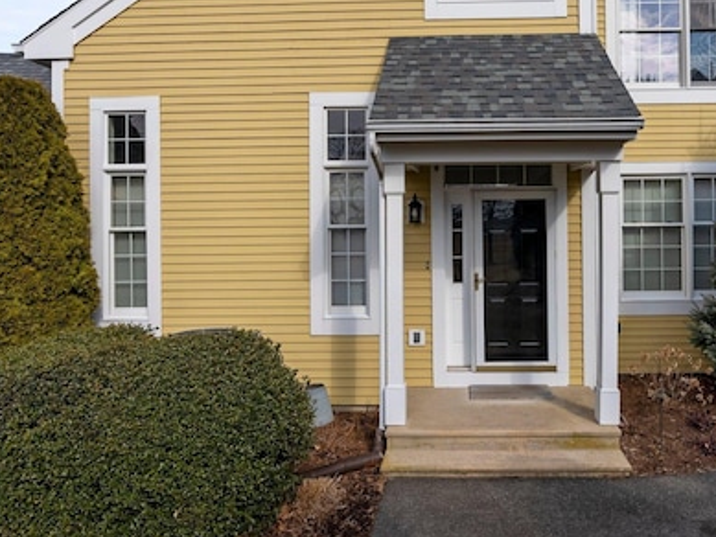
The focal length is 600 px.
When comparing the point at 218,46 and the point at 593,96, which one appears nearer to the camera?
the point at 593,96

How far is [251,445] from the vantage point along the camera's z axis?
14.7 ft

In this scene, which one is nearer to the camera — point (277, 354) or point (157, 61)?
point (277, 354)

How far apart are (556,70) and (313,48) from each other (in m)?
2.92

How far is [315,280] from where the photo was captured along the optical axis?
7346mm

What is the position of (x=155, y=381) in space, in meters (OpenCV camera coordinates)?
(-1.39, 0.78, 4.55)

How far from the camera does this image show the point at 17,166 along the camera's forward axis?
262 inches

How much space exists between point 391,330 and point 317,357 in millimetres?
1845

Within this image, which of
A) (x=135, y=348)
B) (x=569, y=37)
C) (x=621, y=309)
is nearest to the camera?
(x=135, y=348)

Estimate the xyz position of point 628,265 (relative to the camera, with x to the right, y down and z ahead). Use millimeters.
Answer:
(3646, -28, 7679)

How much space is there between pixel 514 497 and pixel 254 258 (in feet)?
13.5

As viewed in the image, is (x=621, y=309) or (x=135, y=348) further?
(x=621, y=309)

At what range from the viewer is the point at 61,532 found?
4.25 metres

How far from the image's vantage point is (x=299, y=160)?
23.9 feet

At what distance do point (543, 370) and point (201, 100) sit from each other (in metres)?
5.18

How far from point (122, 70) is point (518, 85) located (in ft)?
15.7

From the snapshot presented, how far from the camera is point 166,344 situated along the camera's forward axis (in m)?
5.00

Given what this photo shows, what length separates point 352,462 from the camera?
5620 millimetres

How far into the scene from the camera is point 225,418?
446cm

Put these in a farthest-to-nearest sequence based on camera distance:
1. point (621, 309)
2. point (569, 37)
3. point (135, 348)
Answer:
1. point (621, 309)
2. point (569, 37)
3. point (135, 348)

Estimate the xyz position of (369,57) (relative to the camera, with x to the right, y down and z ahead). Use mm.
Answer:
(143, -2503, 7055)

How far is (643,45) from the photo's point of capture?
7.57m

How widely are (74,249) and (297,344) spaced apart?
8.61ft
